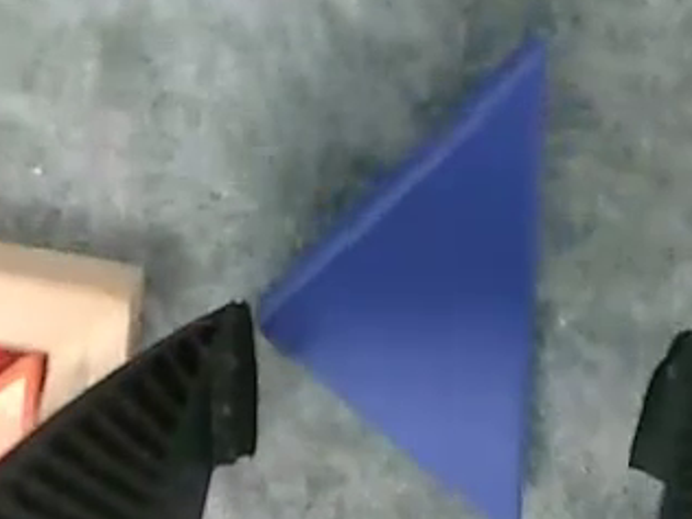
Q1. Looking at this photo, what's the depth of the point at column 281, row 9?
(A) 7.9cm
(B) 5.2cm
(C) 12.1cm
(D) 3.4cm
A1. C

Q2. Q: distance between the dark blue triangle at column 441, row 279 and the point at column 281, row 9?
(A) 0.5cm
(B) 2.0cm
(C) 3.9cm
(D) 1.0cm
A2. C

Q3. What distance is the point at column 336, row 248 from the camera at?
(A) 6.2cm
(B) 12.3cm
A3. B

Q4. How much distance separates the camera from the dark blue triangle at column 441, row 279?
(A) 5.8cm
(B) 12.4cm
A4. B

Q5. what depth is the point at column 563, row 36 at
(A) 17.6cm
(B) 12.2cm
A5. B

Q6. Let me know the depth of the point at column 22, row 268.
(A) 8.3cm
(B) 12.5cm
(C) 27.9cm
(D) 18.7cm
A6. B

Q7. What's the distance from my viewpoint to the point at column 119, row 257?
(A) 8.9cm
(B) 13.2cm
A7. B

